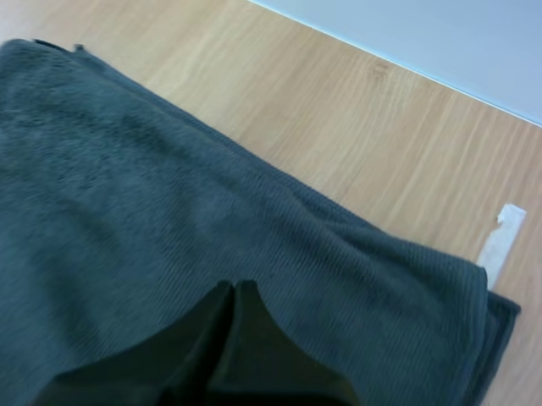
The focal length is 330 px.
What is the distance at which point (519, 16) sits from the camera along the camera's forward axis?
0.216 meters

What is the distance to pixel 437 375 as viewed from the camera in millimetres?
159

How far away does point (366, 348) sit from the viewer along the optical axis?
0.167 metres

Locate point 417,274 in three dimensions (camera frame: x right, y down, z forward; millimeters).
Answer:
(76, 37, 173)

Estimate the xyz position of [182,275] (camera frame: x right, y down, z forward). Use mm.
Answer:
(-47, 36, 171)

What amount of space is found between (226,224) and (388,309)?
96 millimetres

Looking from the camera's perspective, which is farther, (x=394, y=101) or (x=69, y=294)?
(x=394, y=101)

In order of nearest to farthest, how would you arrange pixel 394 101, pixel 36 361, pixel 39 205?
pixel 36 361 < pixel 39 205 < pixel 394 101

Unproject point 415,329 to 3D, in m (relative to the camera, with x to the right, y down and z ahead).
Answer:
(0.072, 0.063, 0.166)

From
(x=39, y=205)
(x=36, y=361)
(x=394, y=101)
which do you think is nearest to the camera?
(x=36, y=361)

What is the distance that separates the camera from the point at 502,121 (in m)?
0.204

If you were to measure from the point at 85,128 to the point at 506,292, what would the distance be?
10.48 inches

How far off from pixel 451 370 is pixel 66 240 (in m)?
0.213

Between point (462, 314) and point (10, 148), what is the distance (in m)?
0.280

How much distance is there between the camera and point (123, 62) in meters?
0.244

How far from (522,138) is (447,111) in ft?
0.150

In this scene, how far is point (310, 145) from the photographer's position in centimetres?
21.0

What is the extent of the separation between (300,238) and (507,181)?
0.415 feet

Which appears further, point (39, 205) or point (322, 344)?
point (39, 205)

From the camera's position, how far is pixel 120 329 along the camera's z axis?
0.165m

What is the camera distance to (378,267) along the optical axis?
0.177 m

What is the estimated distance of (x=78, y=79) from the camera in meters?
0.235

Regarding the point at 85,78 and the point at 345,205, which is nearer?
the point at 345,205
